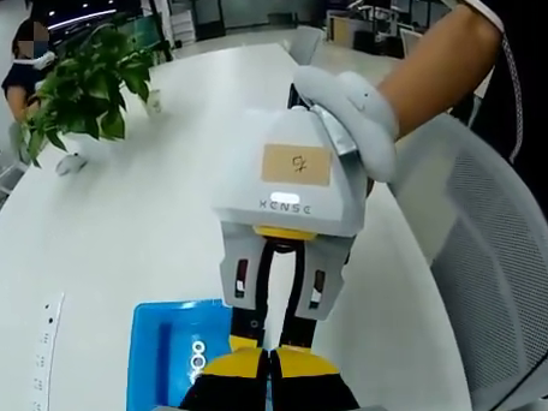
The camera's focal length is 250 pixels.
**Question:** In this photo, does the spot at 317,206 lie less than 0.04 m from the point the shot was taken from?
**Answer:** no

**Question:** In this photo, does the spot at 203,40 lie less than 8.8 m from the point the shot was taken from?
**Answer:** yes

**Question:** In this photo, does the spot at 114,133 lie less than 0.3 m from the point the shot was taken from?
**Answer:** no

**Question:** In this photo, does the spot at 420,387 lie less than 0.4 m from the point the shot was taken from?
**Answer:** yes

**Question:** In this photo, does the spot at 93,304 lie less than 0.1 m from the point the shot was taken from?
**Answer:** no

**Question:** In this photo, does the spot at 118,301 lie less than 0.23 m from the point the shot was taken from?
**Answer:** no

